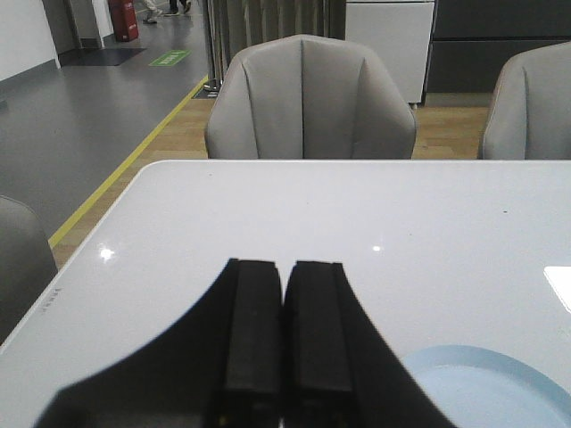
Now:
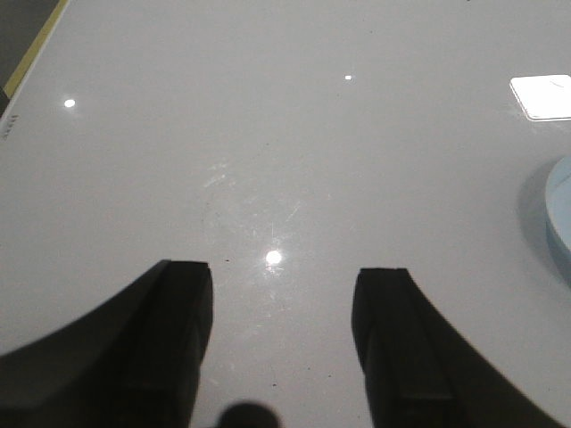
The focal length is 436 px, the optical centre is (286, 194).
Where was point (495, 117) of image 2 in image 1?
[546, 345]
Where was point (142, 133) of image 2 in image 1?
hidden
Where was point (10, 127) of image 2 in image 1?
[50, 301]
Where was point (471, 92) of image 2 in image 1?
[516, 312]
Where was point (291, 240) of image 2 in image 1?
out of view
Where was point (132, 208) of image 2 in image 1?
hidden
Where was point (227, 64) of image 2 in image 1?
[268, 255]
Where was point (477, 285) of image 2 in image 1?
out of view
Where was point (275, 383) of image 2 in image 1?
out of view
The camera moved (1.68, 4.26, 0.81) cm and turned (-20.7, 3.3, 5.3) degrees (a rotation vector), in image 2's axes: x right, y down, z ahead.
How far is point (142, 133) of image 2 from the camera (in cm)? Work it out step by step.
Match in image 1: hidden, so can't triangulate
Estimated depth ~ 50.2 cm
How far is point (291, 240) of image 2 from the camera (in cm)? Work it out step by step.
Match in image 1: out of view, so can't triangulate
Estimated depth ~ 39.7 cm
